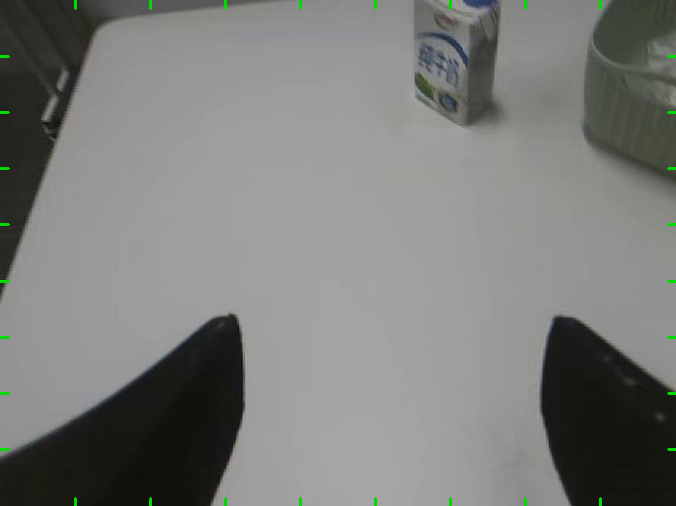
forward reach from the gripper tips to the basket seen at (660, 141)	32.8 centimeters
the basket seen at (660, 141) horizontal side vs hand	right
